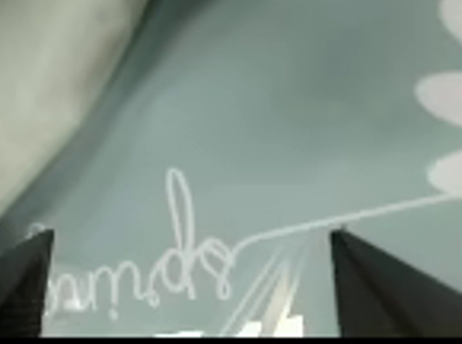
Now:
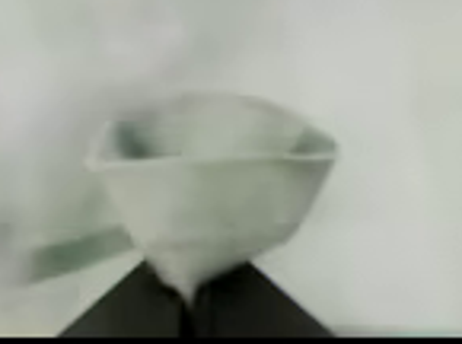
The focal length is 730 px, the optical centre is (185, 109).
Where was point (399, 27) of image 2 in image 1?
out of view
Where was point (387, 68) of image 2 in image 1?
out of view
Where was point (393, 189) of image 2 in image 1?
out of view
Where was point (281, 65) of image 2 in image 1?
out of view
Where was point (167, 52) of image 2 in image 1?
out of view
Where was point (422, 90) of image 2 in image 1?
out of view
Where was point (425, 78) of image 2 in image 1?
out of view
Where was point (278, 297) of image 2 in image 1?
on the gripper
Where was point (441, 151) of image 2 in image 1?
out of view
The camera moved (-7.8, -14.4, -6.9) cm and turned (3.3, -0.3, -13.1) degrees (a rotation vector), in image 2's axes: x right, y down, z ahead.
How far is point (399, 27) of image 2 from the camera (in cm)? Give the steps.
Same point in image 1: out of view, so can't triangulate
Depth by eye ≈ 24.2 cm
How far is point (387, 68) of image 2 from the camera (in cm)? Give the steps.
Same point in image 1: out of view, so can't triangulate
Depth by eye ≈ 24.8 cm
